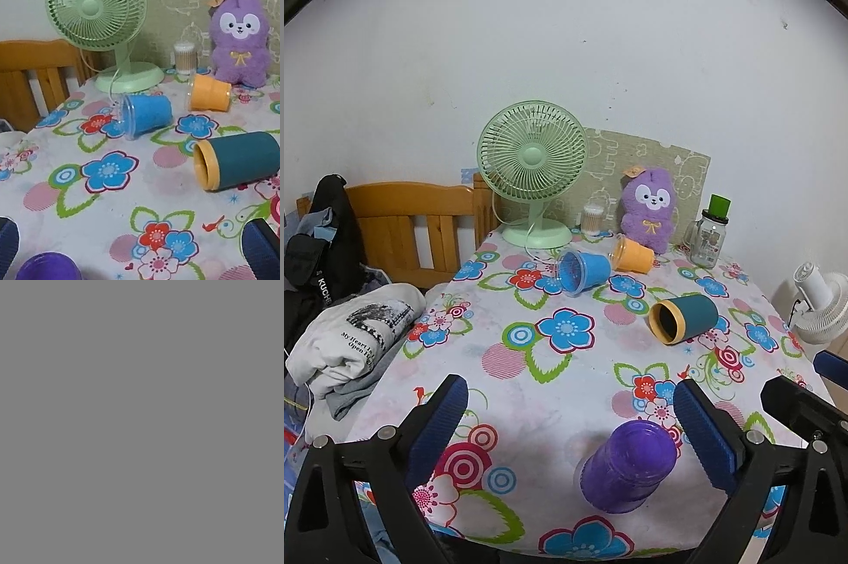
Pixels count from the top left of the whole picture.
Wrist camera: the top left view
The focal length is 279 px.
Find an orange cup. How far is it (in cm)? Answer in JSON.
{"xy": [210, 93], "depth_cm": 48.3}
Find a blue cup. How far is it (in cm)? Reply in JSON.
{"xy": [148, 114], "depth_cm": 45.0}
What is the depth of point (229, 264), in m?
0.254
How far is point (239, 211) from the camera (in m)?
0.309
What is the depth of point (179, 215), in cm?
32.1
